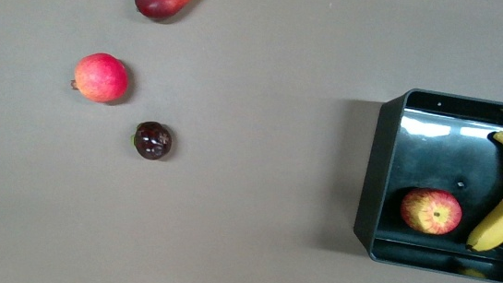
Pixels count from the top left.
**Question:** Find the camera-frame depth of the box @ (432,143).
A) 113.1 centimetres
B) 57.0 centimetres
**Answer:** B)

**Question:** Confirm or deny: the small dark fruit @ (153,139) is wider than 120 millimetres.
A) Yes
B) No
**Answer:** B)

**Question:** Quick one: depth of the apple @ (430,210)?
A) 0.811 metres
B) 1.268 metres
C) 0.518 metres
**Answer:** C)

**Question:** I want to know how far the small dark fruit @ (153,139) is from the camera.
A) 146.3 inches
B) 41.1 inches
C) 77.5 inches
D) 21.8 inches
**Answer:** D)

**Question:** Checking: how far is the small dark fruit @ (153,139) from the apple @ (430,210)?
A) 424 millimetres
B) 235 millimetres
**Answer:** A)

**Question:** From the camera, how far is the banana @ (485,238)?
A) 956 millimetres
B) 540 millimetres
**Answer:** B)

